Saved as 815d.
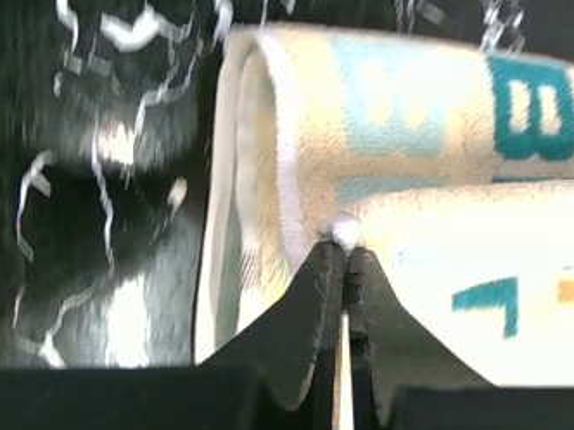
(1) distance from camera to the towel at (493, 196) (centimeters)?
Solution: 17.1
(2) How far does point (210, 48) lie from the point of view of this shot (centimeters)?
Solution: 20.0
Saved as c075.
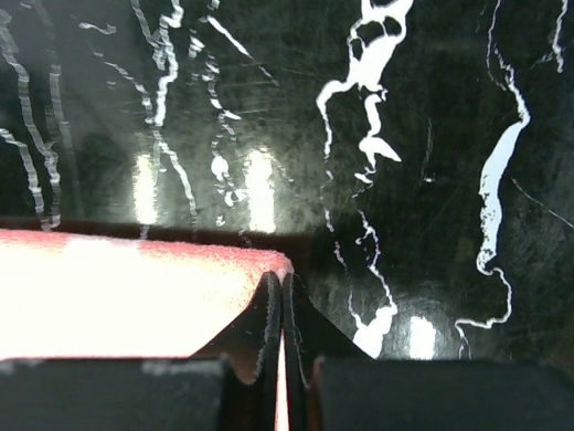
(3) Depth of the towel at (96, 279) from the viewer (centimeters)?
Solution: 17.5
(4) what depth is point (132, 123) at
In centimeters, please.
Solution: 16.6
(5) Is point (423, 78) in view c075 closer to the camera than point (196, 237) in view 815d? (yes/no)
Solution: yes
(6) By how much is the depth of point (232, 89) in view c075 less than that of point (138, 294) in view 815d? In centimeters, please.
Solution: 5.4
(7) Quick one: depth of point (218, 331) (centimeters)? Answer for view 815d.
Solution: 21.0
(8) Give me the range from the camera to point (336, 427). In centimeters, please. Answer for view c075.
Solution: 3.1
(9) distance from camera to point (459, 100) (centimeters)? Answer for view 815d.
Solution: 19.7
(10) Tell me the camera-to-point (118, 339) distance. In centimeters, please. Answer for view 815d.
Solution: 20.4
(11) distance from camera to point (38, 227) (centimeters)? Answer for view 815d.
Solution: 18.9
